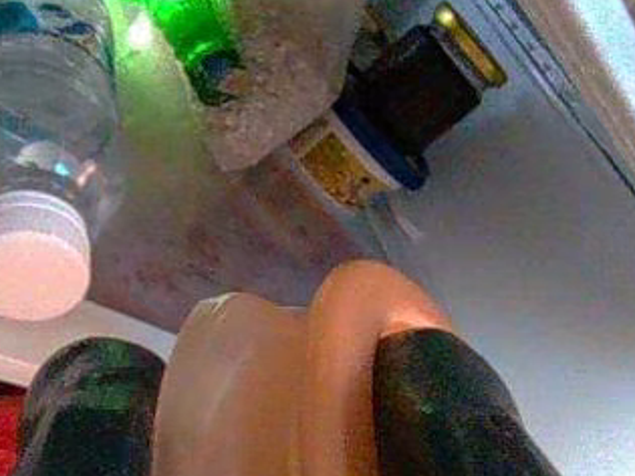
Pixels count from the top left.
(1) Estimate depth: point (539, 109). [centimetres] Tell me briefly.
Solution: The camera is separated from point (539, 109) by 55.8 cm.
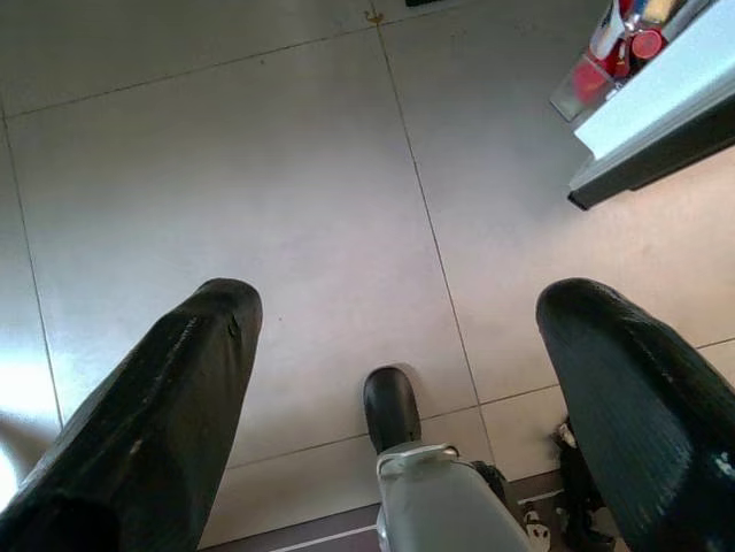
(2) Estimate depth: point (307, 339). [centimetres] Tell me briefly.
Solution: The camera is separated from point (307, 339) by 67.0 cm.
